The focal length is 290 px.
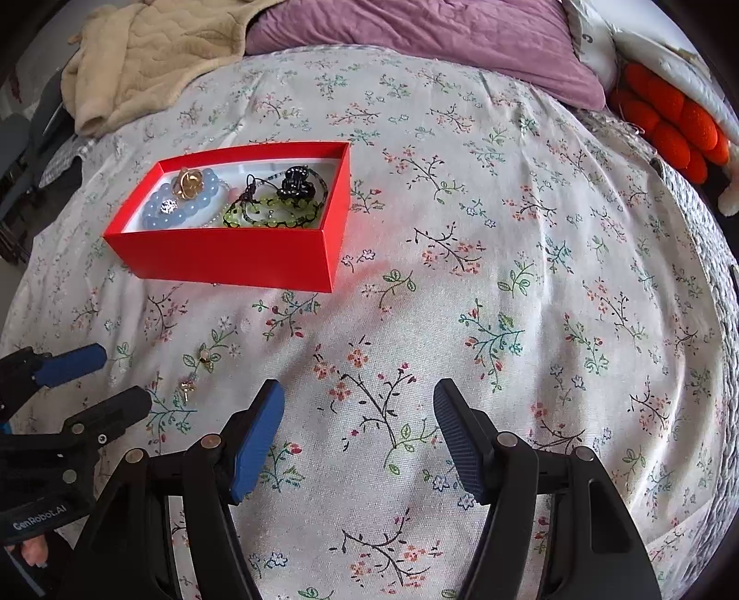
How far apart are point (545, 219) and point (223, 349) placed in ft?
0.913

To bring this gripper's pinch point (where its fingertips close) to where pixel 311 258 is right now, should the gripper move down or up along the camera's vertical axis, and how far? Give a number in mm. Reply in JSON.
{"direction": "up", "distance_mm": 66}

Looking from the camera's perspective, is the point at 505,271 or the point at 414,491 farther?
the point at 505,271

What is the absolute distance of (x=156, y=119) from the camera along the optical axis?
312 millimetres

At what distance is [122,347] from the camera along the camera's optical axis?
164 millimetres

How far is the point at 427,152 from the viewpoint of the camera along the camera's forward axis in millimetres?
241

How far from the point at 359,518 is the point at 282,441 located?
59 millimetres

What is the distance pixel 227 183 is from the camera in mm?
188

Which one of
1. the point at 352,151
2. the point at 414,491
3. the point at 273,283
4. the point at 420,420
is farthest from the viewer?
the point at 352,151

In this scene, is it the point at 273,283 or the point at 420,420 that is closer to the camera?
the point at 420,420

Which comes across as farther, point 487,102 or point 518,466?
point 487,102

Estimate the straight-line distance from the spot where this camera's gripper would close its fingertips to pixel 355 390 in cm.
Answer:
2.2

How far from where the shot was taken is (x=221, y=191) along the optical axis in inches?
7.22

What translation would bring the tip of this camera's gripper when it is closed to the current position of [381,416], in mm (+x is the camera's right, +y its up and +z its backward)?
(10, -20, -16)

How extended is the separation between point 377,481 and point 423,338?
0.276 ft

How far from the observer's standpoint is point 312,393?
5.94 inches

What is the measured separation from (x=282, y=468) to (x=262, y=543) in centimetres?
4.9

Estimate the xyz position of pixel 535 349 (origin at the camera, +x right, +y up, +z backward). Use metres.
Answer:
(0.113, -0.025, -0.158)

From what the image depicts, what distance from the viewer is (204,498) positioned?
51 mm

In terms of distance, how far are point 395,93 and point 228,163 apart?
0.767 ft

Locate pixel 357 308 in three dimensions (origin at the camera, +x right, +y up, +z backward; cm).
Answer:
(-0.2, 0.2, -17.3)

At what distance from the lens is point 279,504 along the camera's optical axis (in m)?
0.121

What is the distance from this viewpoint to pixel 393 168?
0.234 metres

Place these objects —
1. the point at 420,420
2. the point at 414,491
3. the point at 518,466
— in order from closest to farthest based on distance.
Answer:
1. the point at 518,466
2. the point at 414,491
3. the point at 420,420

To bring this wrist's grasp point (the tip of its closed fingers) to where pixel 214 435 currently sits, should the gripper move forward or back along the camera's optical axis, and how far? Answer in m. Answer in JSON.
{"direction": "back", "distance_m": 0.054}

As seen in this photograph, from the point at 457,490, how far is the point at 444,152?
0.281m

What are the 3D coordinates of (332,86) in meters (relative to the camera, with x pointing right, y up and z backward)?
(-0.037, 0.293, -0.283)
